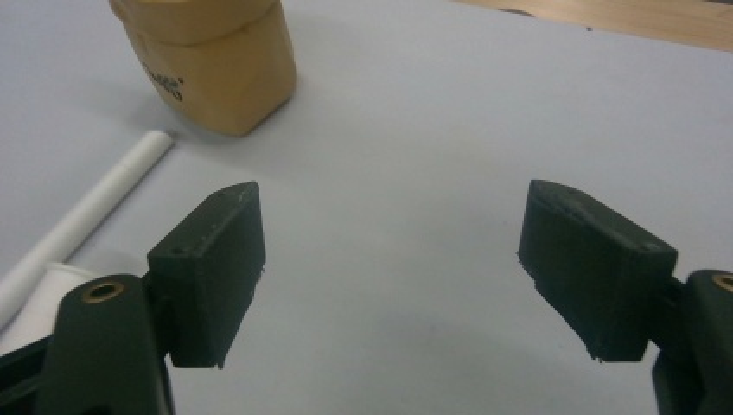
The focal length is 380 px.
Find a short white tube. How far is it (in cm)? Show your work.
Pixel: (71, 229)
Endpoints: (67, 214), (88, 234)
Size in pixels = √((88 - 67)² + (234 - 214)²) = 29 px
Physical size ≈ 1.3 cm
Distance from the camera = focal length · physical size / size in pixels = 380 · 1.3 / 29 = 17.0 cm
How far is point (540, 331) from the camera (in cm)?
15.0
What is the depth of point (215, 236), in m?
0.074
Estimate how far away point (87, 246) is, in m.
0.175
